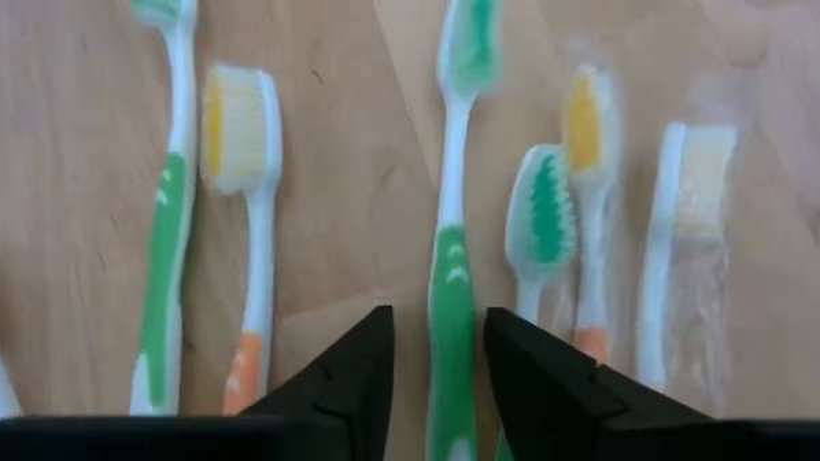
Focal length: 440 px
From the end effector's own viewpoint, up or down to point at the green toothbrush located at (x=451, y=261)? up
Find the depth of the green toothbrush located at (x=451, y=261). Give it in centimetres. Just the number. 10.7
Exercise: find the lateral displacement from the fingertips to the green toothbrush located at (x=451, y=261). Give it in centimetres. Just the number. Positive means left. -0.4
